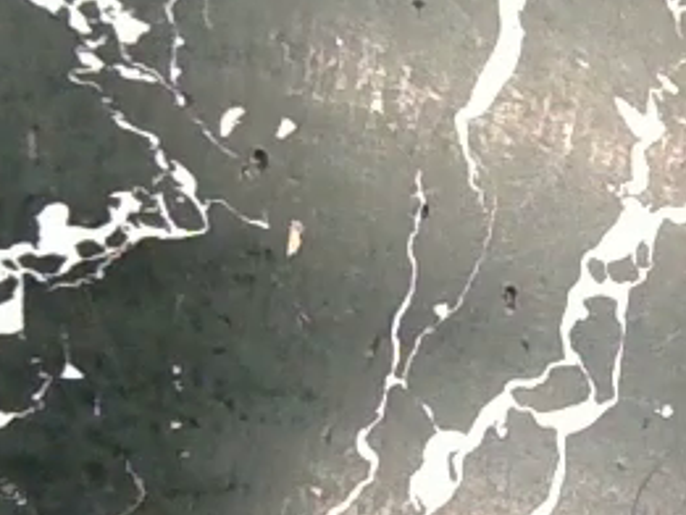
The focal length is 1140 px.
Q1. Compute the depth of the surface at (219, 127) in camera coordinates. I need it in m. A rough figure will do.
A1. 0.26 meters

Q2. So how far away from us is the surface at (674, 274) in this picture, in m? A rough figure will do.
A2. 0.27 meters

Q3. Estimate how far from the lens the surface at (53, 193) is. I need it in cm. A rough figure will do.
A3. 26 centimeters

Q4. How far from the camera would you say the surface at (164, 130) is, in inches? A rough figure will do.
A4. 10 inches

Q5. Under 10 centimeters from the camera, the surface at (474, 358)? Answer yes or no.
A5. no

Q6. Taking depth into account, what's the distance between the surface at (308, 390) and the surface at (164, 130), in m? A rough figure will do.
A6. 0.06 meters

